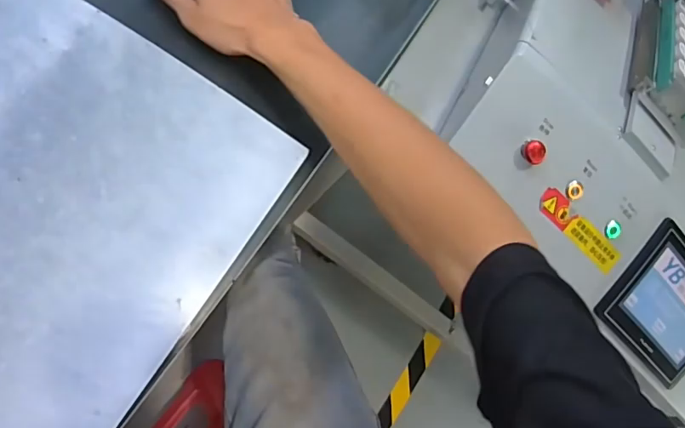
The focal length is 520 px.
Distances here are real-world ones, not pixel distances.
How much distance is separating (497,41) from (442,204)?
45.0 centimetres

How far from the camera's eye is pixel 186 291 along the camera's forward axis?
34.7 centimetres

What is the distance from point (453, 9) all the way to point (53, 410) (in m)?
0.686

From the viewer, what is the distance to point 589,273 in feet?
1.806

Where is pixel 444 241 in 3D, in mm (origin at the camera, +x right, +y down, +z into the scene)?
(67, 18, 337)

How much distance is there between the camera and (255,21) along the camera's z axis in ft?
1.279

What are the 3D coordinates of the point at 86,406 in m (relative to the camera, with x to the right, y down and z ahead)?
(-0.166, 0.132, 0.302)

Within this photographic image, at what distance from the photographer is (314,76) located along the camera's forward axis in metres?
0.371

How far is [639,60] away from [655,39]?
4.7 centimetres

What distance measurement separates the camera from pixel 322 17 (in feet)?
1.761

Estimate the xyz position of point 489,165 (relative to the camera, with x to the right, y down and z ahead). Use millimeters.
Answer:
(153, -49, 522)

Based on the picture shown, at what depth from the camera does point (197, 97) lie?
0.386 metres

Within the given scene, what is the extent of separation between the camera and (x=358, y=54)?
541 mm

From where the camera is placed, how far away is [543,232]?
0.542 metres

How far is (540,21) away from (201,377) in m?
0.821

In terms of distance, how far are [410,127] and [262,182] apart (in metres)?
0.118

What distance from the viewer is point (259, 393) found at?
579 mm
